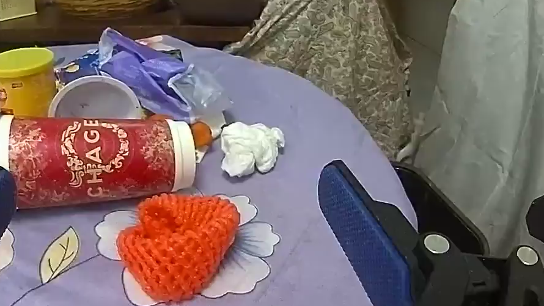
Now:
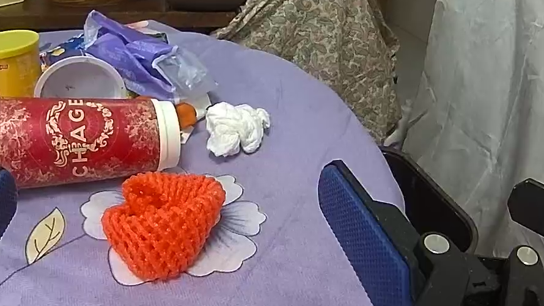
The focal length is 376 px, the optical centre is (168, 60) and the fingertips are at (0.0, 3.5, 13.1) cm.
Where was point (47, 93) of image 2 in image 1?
[62, 113]
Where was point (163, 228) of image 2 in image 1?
[178, 251]
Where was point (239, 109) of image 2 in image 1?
[254, 129]
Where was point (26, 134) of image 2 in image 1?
[41, 154]
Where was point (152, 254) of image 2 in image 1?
[167, 276]
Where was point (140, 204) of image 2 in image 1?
[155, 226]
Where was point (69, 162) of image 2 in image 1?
[84, 182]
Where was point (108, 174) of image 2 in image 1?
[123, 194]
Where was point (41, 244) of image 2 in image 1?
[56, 263]
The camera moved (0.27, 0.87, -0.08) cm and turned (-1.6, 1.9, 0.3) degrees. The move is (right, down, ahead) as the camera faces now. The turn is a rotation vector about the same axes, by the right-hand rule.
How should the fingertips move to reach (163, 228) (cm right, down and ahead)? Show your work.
Same point in image 1: (178, 251)
Lens distortion: too large to triangulate
Depth ≈ 21.5 cm
Right of the camera ≈ -0.3 cm
Down from the camera ≈ 10.3 cm
Offset = (right, down, depth) - fingertips = (-0.3, 10.3, 21.5) - (0.0, 3.5, 13.1) = (-0.3, 6.8, 8.4) cm
Between the fingers? no
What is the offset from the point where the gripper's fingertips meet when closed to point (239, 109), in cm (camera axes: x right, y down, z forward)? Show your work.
Same point in image 1: (254, 129)
Lens distortion: small
With the camera's turn undone = (254, 129) rotated by (1.6, -1.9, -0.3) degrees = (241, 117)
Shift in y = 117 - 109 = 8 px, too small to triangulate
Depth ≈ 37.0 cm
Right of the camera ≈ 7.1 cm
Down from the camera ≈ 5.0 cm
Offset = (right, down, depth) - fingertips = (7.1, 5.0, 37.0) - (0.0, 3.5, 13.1) = (7.1, 1.5, 23.9) cm
Between the fingers? no
